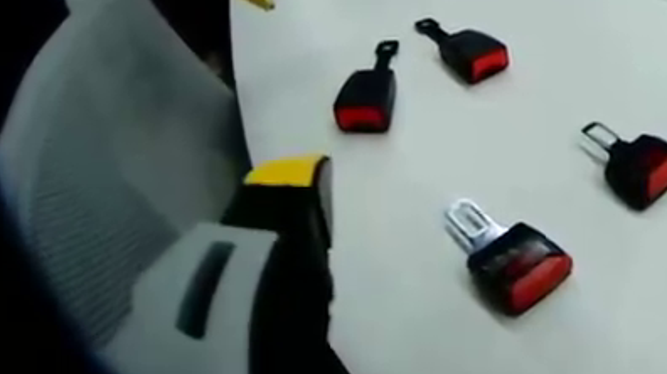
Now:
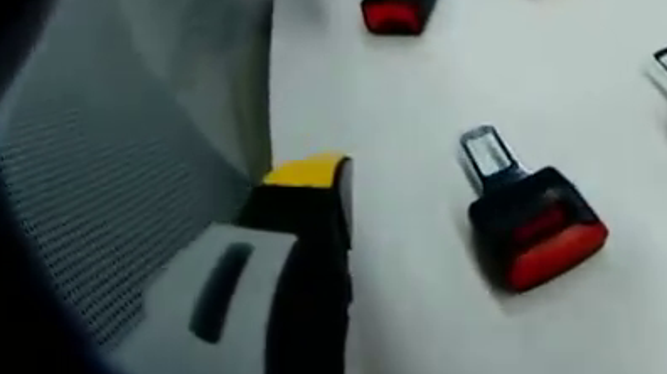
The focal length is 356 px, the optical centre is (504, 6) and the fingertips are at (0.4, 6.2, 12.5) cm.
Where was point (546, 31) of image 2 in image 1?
[490, 121]
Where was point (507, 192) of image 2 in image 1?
[492, 245]
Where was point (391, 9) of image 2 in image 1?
[360, 111]
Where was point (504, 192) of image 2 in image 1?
[489, 246]
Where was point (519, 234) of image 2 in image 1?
[509, 270]
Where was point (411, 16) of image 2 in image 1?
[378, 115]
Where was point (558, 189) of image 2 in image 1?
[529, 236]
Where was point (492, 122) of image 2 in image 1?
[467, 199]
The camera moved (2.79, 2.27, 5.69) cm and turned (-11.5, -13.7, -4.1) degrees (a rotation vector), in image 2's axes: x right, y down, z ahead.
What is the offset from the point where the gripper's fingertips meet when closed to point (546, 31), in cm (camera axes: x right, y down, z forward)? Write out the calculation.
Same point in image 1: (490, 121)
Lens distortion: small
With the camera's turn undone = (490, 121) rotated by (11.5, 13.7, 4.1) degrees = (570, 49)
Shift in x = 570 - 546 = 24 px
Pixels from centre = 570 - 504 = 66 px
Depth = (focal length · move right - pixels from centre · move ahead) / shift = (356 · 2.79 - 66 · 5.69) / 24 = (993.24 - 375.54) / 24 = 617.7 / 24 = 25.7 cm
Right of the camera = (x - centre x) · depth / focal length = (546 - 504) · 25.7 / 356 = 3.0 cm
Down from the camera = (y - centre y) · depth / focal length = (31 - 6) · 25.7 / 356 = 1.8 cm
From the fingertips = (right, down, depth) - fingertips = (3.0, 1.8, 25.7) - (0.4, 6.2, 12.5) = (2.6, -4.4, 13.2) cm
Is that point where the fingertips would close? no
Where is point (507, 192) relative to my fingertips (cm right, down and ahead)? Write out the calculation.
Same point in image 1: (492, 245)
Lens distortion: too large to triangulate
Estimated depth ≈ 13.6 cm
Right of the camera ≈ 0.1 cm
Down from the camera ≈ 7.9 cm
From the fingertips = (right, down, depth) - fingertips = (0.1, 7.9, 13.6) - (0.4, 6.2, 12.5) = (-0.3, 1.7, 1.1) cm
Is that point where the fingertips would close? maybe
